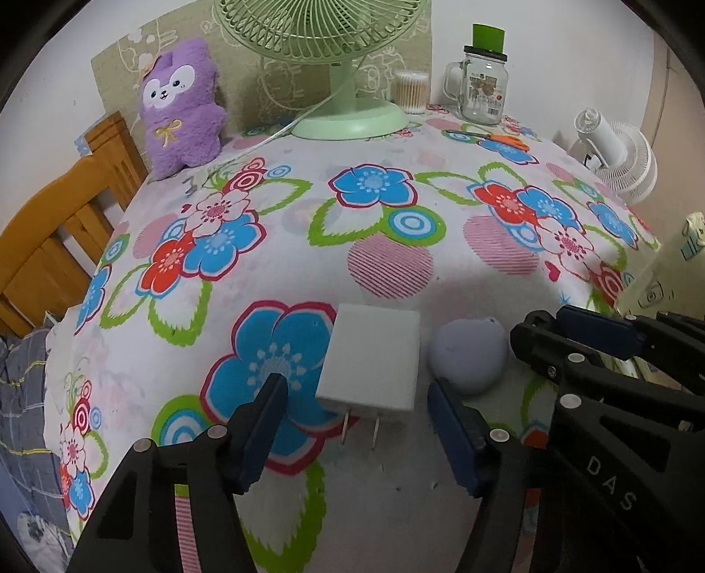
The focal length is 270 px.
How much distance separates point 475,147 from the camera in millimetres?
290

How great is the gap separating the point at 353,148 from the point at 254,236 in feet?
0.549

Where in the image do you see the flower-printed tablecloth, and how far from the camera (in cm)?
(397,273), 16.4 cm

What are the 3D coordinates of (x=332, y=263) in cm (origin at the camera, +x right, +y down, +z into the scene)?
(-1.3, -1.5, 17.3)

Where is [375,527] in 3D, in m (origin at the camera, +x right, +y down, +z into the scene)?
(0.009, 0.099, 0.080)

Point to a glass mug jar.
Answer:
[483, 87]

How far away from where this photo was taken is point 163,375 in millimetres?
129

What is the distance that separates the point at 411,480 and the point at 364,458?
0.076ft

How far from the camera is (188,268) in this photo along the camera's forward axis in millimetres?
183

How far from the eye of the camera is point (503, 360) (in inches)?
4.49

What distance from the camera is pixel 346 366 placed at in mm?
104

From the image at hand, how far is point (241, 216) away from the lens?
0.217 metres

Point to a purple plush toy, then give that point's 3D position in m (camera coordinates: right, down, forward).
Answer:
(179, 109), at (-0.229, -0.243, 0.252)

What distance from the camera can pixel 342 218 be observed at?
0.201m

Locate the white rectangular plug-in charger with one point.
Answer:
[370, 364]

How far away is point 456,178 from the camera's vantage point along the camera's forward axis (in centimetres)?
23.4

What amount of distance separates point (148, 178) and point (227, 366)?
408 millimetres

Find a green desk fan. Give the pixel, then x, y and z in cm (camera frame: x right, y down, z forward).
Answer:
(347, 77), at (-0.7, -28.3, 28.9)

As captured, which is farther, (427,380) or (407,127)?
(407,127)

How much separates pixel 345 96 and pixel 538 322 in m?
0.356

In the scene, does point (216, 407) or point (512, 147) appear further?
point (512, 147)

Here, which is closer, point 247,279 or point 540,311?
point 540,311
